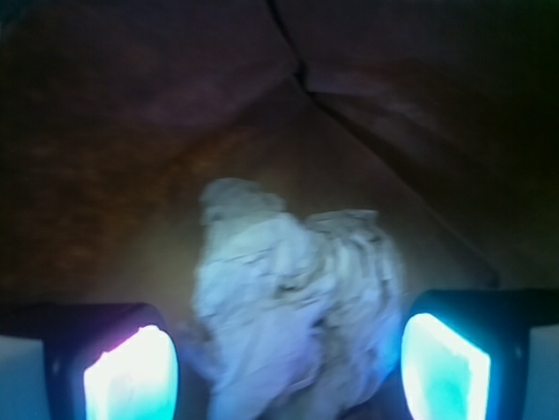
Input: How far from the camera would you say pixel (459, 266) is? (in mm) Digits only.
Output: 95
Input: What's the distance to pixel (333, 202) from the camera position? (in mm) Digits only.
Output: 106
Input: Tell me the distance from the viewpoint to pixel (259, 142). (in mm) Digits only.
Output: 110
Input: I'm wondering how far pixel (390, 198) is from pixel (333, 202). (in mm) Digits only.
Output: 19
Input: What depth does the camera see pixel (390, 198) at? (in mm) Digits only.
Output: 102
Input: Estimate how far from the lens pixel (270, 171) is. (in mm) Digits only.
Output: 111
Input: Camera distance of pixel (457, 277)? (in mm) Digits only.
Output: 95
